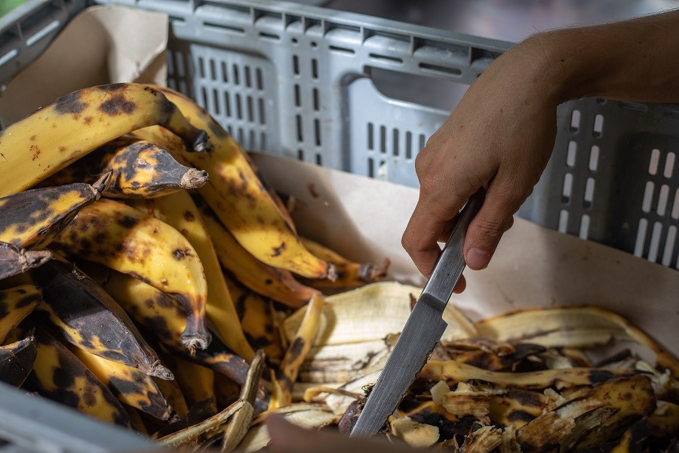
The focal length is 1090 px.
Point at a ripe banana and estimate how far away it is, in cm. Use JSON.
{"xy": [241, 195], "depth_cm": 87.9}
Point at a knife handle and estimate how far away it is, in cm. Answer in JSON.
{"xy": [452, 256], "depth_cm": 72.3}
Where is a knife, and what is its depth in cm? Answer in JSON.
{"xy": [419, 329], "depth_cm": 71.6}
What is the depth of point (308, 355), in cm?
92.2
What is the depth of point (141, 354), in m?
0.736
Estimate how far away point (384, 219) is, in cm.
97.8
